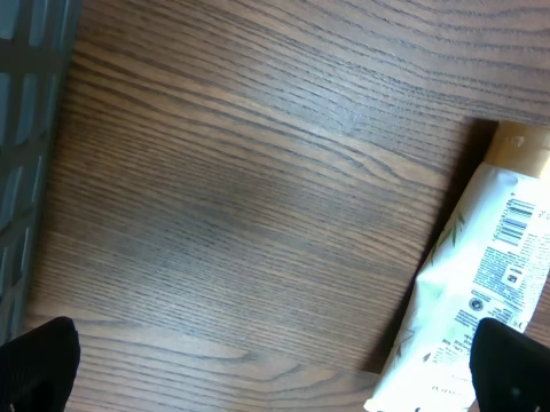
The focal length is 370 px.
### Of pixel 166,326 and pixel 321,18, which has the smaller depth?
pixel 321,18

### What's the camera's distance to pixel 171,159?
22.2 centimeters

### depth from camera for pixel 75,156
21.6 centimeters

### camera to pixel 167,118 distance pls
21.5 centimeters

